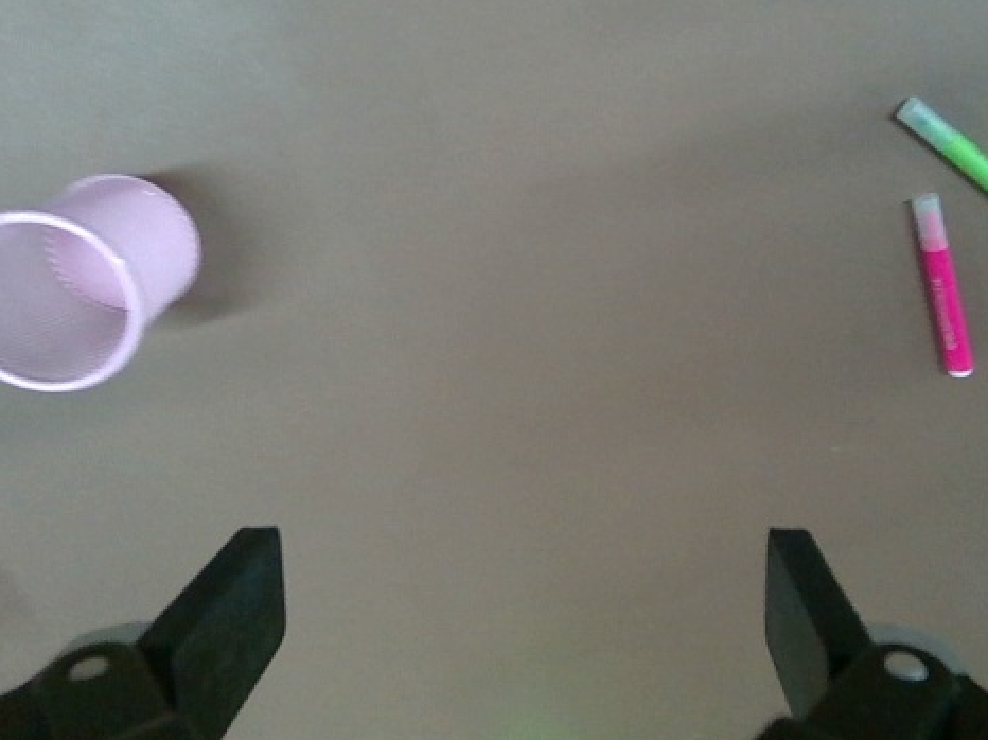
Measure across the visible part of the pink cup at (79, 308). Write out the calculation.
Actual span ~ 8.6 cm
Edge pixels: (42, 209), (105, 377)
Span in the image = sqrt((105 - 42)**2 + (377 - 209)**2) = 179 px
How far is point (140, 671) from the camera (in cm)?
10.4
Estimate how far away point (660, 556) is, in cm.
58.5
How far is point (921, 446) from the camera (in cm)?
58.2
